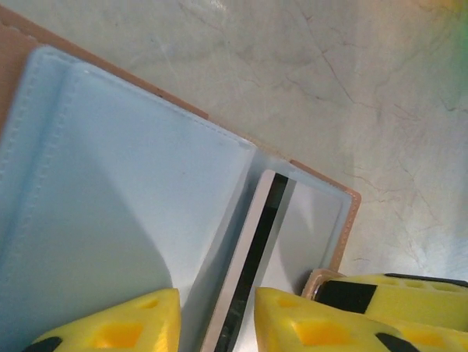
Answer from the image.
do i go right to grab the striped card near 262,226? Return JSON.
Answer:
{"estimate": true}
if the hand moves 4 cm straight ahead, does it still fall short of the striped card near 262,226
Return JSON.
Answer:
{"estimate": false}
